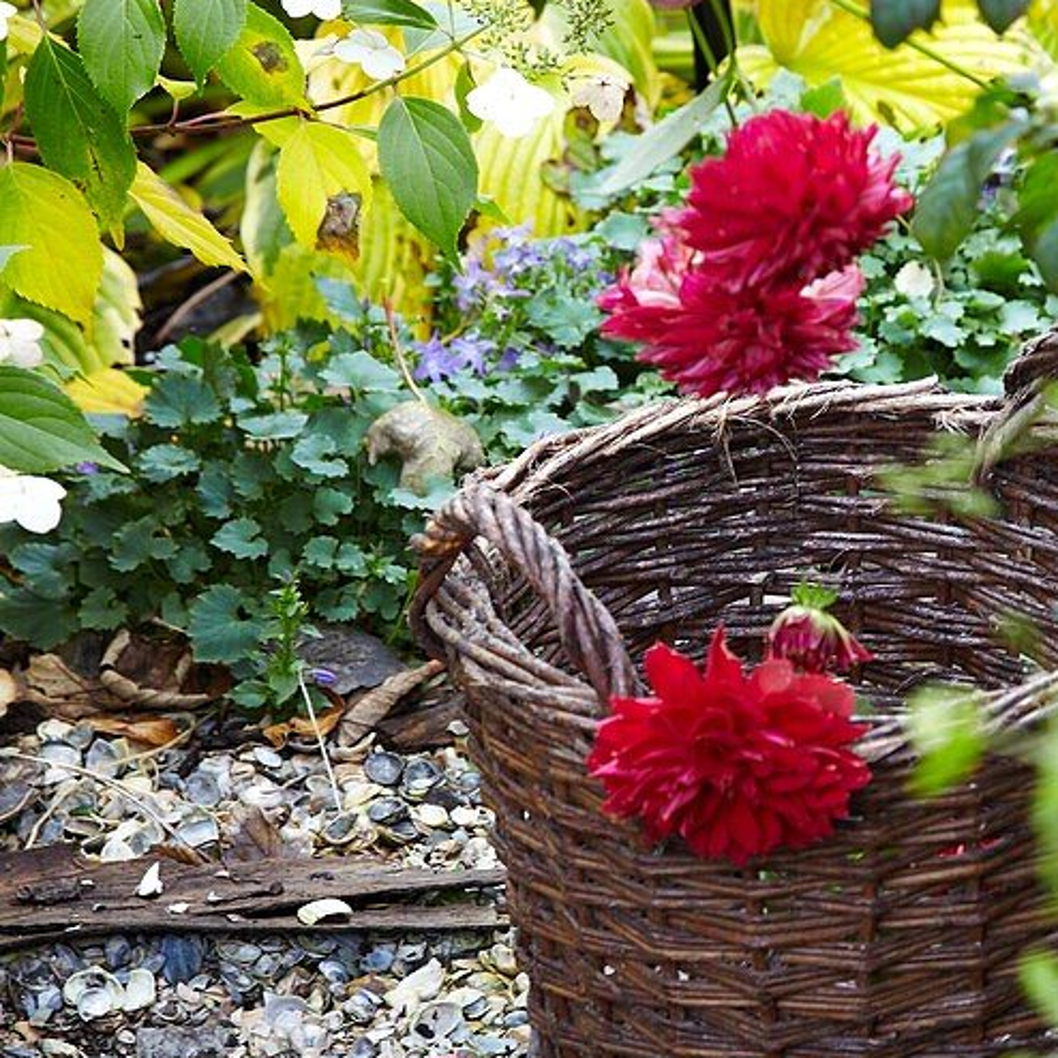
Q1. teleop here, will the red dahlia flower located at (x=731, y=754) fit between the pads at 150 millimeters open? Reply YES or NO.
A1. YES

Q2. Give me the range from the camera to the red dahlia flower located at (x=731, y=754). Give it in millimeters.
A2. Maybe 1490 millimeters.

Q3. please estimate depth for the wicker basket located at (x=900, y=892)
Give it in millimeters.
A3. Estimated at 1551 millimeters.

